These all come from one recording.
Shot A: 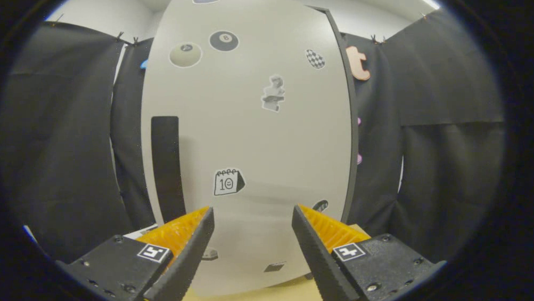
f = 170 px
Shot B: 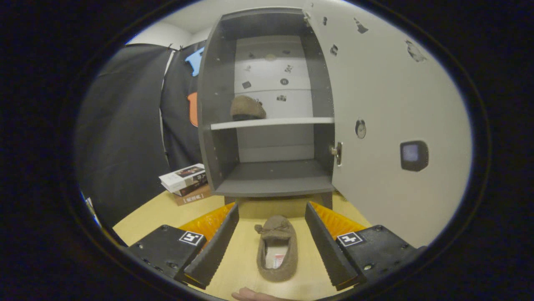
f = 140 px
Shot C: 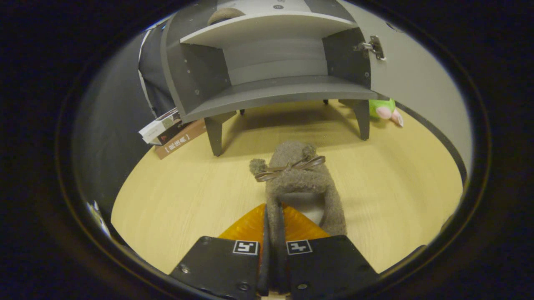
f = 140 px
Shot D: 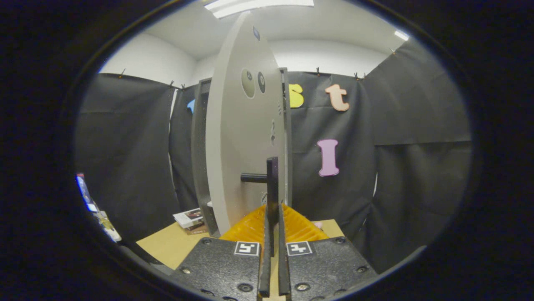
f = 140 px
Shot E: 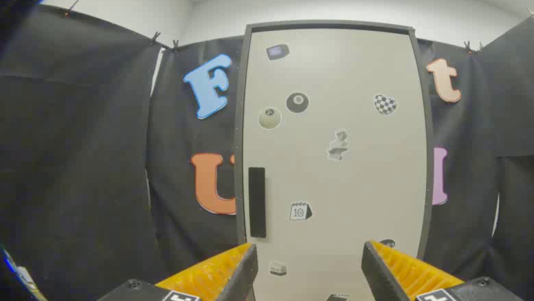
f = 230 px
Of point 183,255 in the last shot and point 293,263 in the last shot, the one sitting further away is point 183,255 in the last shot.
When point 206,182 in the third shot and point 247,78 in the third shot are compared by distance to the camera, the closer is point 206,182 in the third shot.
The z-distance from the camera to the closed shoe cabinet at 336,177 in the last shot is 15.0 in.
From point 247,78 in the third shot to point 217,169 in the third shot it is 6.0 in.
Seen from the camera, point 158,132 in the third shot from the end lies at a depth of 5.1 in.
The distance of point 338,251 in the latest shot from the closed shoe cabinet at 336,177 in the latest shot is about 6.5 in.
